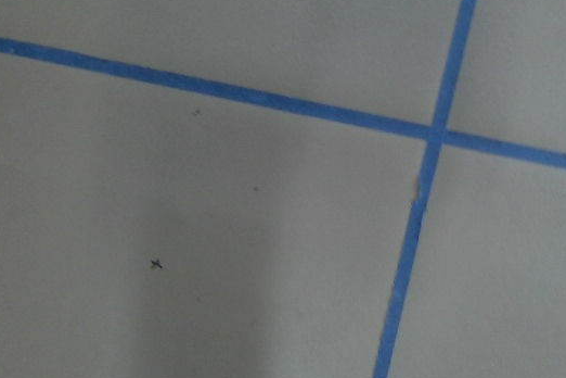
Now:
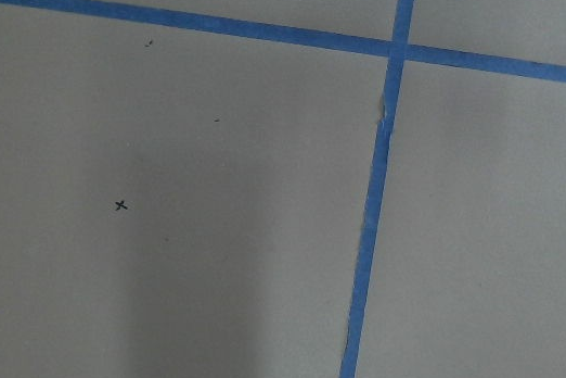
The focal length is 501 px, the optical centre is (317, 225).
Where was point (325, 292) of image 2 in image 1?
[350, 360]
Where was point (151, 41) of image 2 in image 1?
[198, 110]
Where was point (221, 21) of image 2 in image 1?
[268, 95]
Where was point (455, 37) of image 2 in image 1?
[492, 126]
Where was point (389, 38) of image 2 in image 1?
[429, 123]
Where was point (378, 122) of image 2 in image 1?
[412, 201]
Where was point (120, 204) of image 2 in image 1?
[156, 263]
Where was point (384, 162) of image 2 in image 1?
[415, 240]
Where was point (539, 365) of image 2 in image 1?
out of view
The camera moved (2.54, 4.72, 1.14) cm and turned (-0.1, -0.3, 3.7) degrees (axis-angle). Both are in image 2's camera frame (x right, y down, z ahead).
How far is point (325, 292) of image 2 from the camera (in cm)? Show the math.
In image 1: (350, 360)
Lens distortion: small
Without the rotation = (350, 360) rotated by (0.1, 0.3, -3.7) degrees = (361, 357)
Parallax in y = 357 - 292 = 65 px
Pixels from centre = 357 - 225 = 132 px
Depth = (focal length * move down - pixels from centre * move ahead) / parallax = (501 * 4.72 - 132 * 1.14) / 65 = (2364.72 - 150.48) / 65 = 2214.24 / 65 = 34.1 cm
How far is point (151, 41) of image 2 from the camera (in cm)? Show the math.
In image 1: (198, 110)
Lens distortion: small
Without the rotation = (198, 110) rotated by (0.1, 0.3, -3.7) degrees = (194, 117)
Parallax in y = 117 - 41 = 76 px
Pixels from centre = 117 - 225 = -108 px
Depth = (focal length * move down - pixels from centre * move ahead) / parallax = (501 * 4.72 - (-108) * 1.14) / 76 = (2364.72 - (-123.12)) / 76 = 2487.84 / 76 = 32.7 cm
